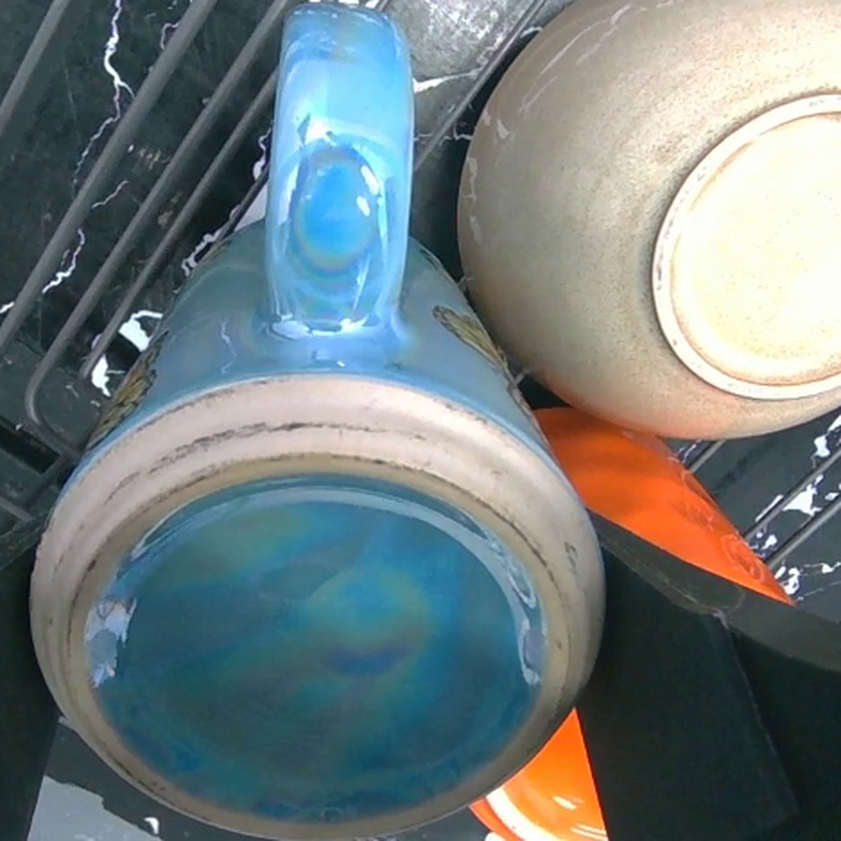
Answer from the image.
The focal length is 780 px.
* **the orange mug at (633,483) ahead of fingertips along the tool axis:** 2 cm
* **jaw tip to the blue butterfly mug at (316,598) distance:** 4 cm
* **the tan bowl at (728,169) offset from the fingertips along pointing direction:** 4 cm
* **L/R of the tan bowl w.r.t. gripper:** right
